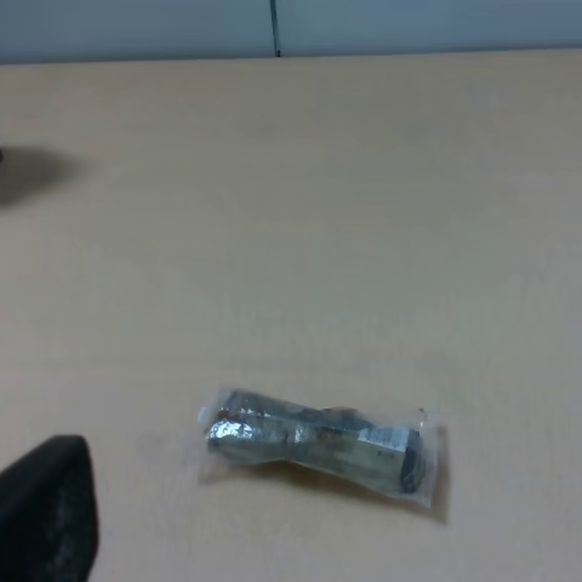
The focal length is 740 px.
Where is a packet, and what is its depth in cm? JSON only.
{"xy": [323, 439], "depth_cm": 37.5}
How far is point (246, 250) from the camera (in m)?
0.511
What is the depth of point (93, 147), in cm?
58.0
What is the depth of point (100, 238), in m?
0.516
